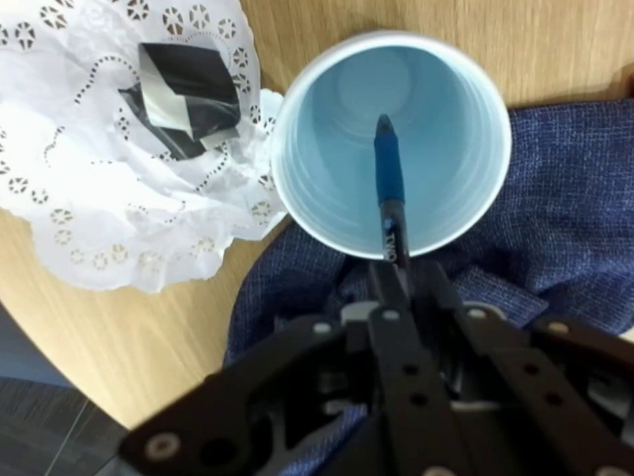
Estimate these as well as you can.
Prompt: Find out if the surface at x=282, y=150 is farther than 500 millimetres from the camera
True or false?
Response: false

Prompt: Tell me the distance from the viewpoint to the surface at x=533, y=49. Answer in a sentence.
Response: The surface at x=533, y=49 sits about 296 millimetres away.

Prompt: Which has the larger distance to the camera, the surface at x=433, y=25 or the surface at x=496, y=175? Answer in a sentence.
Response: It would be the surface at x=433, y=25.

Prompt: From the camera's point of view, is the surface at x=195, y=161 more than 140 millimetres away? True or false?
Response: true

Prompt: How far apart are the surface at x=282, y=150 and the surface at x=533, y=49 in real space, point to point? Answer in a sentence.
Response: I get 193 millimetres.

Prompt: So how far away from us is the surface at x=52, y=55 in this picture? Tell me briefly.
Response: 286 millimetres from the camera.

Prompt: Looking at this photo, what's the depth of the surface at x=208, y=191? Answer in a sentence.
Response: It's 317 millimetres away.

